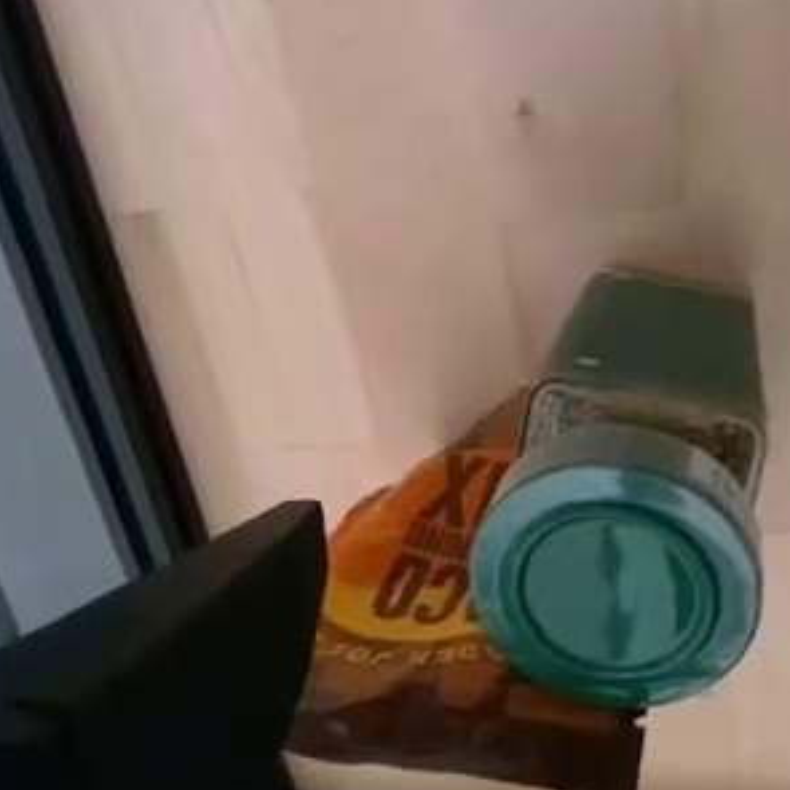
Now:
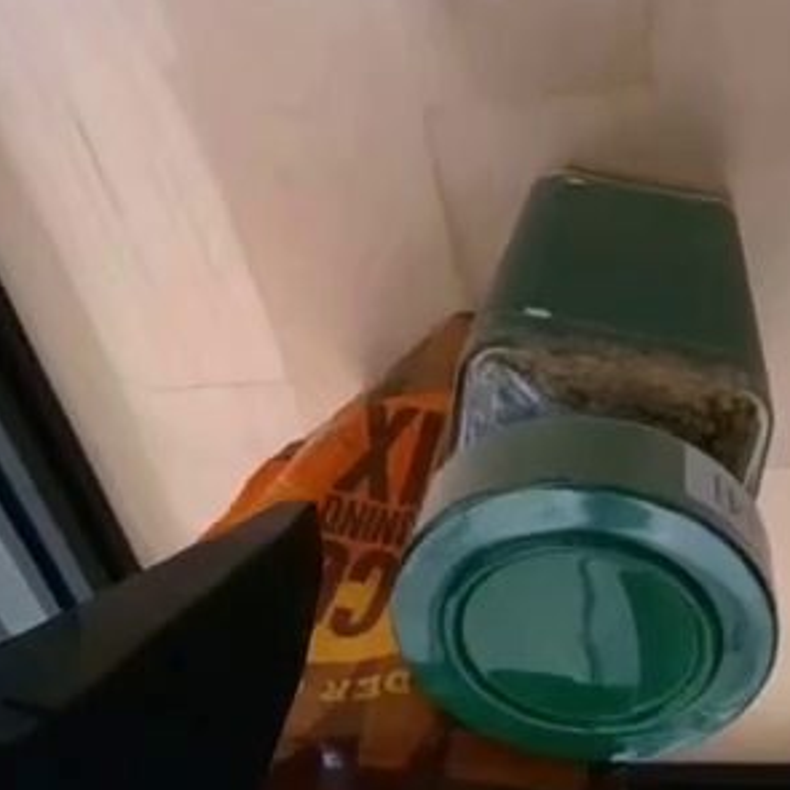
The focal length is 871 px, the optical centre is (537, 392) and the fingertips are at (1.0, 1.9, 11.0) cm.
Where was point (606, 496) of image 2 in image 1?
[633, 474]
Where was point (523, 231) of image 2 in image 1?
[579, 308]
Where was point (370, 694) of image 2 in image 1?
[446, 659]
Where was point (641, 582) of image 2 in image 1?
[658, 543]
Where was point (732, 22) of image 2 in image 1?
[748, 155]
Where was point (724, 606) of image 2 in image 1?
[719, 565]
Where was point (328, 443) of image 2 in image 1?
[413, 483]
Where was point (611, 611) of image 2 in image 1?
[637, 568]
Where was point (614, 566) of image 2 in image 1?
[638, 529]
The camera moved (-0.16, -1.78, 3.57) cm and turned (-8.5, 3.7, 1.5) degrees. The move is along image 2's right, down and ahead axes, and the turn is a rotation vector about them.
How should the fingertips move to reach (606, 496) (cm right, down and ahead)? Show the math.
In image 1: (633, 474)
Lens distortion: small
Corrected for the turn = (633, 474) rotated by (8.5, -3.7, -1.5) degrees = (577, 343)
Parallax in y = 343 - 496 = -153 px
Pixels from centre = 343 - 392 = -49 px
Depth = (focal length · move down - pixels from centre · move ahead) / parallax = (871 · (-1.78) - (-49) · 3.57) / (-153) = (-1550.38 - (-174.93)) / (-153) = -1375.45 / (-153) = 9.0 cm
Right of the camera = (x - centre x) · depth / focal length = (606 - 537) · 9.0 / 871 = 0.7 cm
Down from the camera = (y - centre y) · depth / focal length = (496 - 392) · 9.0 / 871 = 1.1 cm
From the fingertips = (right, down, depth) - fingertips = (0.7, 1.1, 9.0) - (1.0, 1.9, 11.0) = (-0.3, -0.8, -2.0) cm
Would closing now pinch that exact spot? maybe
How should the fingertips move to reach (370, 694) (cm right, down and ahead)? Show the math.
In image 1: (446, 659)
Lens distortion: small
Corrected for the turn = (446, 659) rotated by (8.5, -3.7, -1.5) degrees = (398, 527)
Parallax in y = 527 - 694 = -167 px
Pixels from centre = 527 - 392 = 135 px
Depth = (focal length · move down - pixels from centre · move ahead) / parallax = (871 · (-1.78) - 135 · 3.57) / (-167) = (-1550.38 - 481.95) / (-167) = -2032.33 / (-167) = 12.2 cm
Right of the camera = (x - centre x) · depth / focal length = (370 - 537) · 12.2 / 871 = -2.3 cm
Down from the camera = (y - centre y) · depth / focal length = (694 - 392) · 12.2 / 871 = 4.2 cm
From the fingertips = (right, down, depth) - fingertips = (-2.3, 4.2, 12.2) - (1.0, 1.9, 11.0) = (-3.3, 2.3, 1.2) cm
Would closing now pinch that exact spot? no
